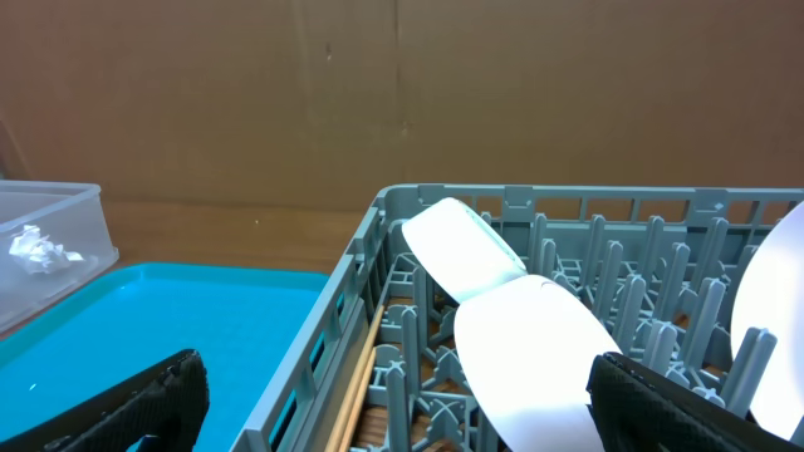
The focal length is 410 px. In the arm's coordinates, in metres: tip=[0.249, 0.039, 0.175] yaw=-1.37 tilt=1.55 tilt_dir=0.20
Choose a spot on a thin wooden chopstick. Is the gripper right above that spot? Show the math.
Thin wooden chopstick: at (339, 427)
Where the gripper would land: below the image
Error right in the image: about -0.047 m
Error up in the image: about 0.116 m
Image right, in the arm's axes = (cos(yaw), sin(yaw)) = (cos(-1.37), sin(-1.37)) = (0.199, -0.980)
Image up, in the arm's axes = (-sin(yaw), cos(yaw)) = (0.980, 0.199)
Move = error right * image right + error up * image up = -0.047 * (0.199, -0.980) + 0.116 * (0.980, 0.199) = (0.104, 0.069) m
Goal = tip + move = (0.249, 0.039) + (0.104, 0.069) = (0.353, 0.108) m
Length of the move = sqrt(0.104^2 + 0.069^2) = 0.125 m
Lined up (within 0.02 m)? 0.125 >= 0.02, so no
